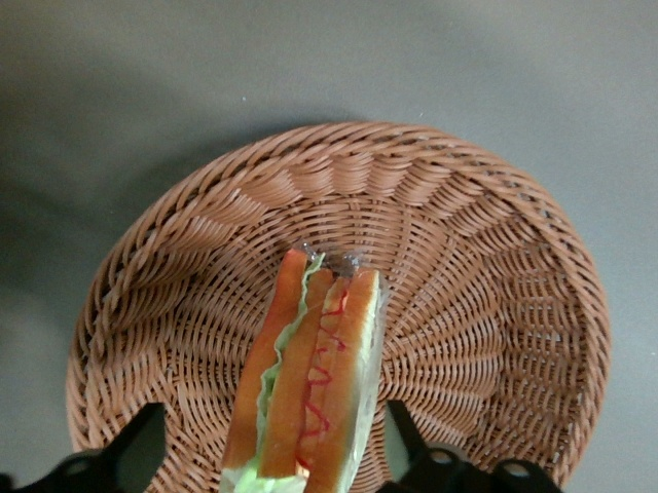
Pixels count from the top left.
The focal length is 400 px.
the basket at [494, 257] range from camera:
23.8 centimeters
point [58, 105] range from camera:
20.6 centimeters
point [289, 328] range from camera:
17.4 centimeters
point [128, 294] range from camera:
19.0 centimeters
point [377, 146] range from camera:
18.1 centimeters
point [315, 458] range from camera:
13.1 centimeters
